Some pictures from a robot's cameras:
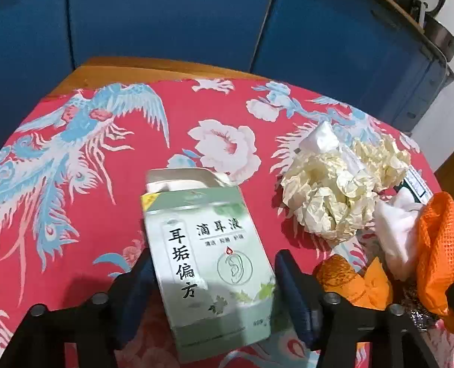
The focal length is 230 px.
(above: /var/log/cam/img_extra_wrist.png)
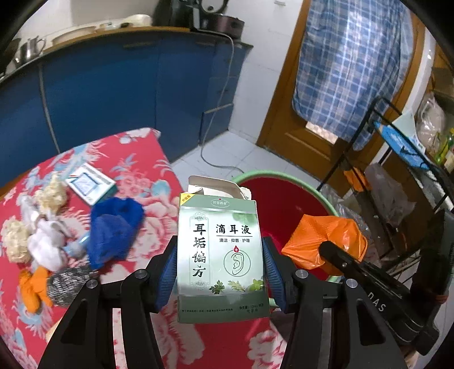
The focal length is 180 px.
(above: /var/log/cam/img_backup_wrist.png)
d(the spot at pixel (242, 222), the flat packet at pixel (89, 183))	9 in
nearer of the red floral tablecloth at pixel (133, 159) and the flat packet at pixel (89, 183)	The flat packet
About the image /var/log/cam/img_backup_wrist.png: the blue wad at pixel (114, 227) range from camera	6 in
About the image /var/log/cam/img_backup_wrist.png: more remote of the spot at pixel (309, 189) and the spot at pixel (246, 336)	The spot at pixel (309, 189)
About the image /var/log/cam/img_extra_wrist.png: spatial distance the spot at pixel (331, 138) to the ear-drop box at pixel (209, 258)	6 in
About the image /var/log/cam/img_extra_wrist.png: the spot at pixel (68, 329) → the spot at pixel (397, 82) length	42 in
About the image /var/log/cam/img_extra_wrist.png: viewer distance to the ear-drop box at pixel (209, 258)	4 in
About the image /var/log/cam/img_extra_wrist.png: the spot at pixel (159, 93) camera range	9 in
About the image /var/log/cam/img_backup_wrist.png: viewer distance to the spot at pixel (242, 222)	5 in
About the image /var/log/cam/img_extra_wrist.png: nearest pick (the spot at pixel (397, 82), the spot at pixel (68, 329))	The spot at pixel (68, 329)
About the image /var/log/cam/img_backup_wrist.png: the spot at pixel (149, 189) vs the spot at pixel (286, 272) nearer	The spot at pixel (286, 272)
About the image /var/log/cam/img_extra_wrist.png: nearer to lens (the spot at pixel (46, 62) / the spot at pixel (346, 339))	The spot at pixel (346, 339)
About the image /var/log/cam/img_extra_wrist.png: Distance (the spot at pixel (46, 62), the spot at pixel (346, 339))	20 in
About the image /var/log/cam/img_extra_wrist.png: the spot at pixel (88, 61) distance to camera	10 in
